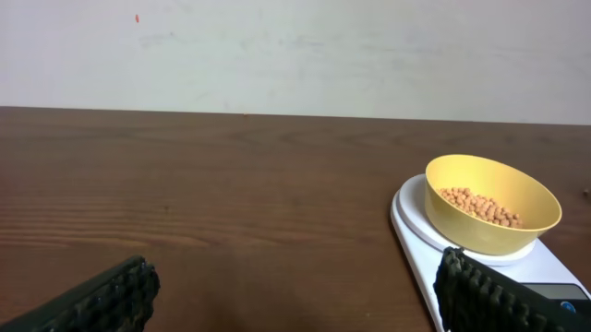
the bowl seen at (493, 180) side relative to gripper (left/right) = right
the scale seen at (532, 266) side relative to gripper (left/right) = right
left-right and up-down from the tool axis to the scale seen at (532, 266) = right by 0.23 m and down by 0.14 m
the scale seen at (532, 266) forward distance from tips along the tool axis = 0.15 m
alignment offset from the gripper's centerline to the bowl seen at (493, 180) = right by 0.22 m and down by 0.09 m
